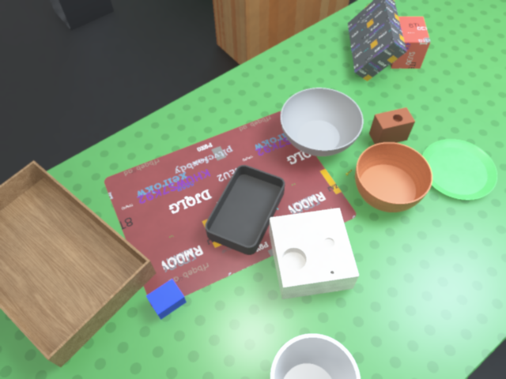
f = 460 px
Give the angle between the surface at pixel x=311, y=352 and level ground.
around 79°
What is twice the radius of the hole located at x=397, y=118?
around 20 millimeters
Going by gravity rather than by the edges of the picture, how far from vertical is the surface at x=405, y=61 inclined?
around 0°
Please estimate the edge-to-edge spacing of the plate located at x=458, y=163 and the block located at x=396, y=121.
around 44 millimeters
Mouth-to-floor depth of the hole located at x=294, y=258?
around 20 millimeters
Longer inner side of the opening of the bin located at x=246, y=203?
around 158 millimeters
